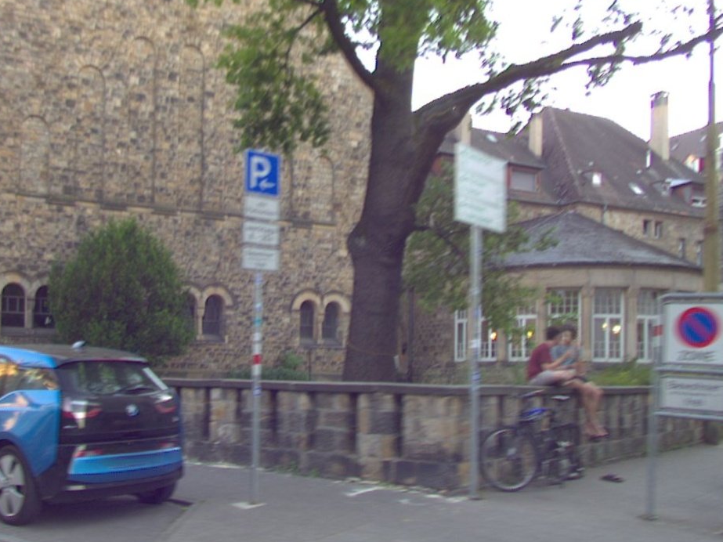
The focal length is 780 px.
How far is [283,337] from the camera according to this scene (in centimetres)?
2821

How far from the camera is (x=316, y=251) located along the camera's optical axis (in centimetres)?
2928

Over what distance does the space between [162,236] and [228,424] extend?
685 inches

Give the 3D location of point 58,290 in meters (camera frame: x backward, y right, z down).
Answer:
(-22.64, -9.15, 0.53)

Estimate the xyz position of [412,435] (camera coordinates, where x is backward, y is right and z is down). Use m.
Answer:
(-8.39, 0.53, 1.71)

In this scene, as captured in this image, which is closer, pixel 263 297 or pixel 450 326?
pixel 263 297

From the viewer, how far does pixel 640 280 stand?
1122 inches

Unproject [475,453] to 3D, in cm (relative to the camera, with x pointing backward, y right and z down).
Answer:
(-843, 119, 190)

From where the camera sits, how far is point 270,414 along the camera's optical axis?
9.56 metres

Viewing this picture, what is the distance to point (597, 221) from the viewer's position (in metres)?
32.5

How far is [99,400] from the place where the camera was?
6.45 meters

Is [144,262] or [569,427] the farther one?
[144,262]

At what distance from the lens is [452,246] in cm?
1358

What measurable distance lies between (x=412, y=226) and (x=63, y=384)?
8.30 m

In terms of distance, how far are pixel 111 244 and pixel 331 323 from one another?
33.3 ft

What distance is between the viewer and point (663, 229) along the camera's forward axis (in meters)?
40.6

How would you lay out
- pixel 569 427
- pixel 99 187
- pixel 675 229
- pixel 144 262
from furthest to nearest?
1. pixel 675 229
2. pixel 99 187
3. pixel 144 262
4. pixel 569 427

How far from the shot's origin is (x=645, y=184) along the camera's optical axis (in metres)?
42.6

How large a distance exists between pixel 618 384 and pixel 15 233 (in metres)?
18.5

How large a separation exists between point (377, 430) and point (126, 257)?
16.5 m

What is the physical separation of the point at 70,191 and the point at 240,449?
57.7ft

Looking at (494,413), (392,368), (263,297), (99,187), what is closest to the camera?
(494,413)

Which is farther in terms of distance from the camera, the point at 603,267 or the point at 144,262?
the point at 603,267
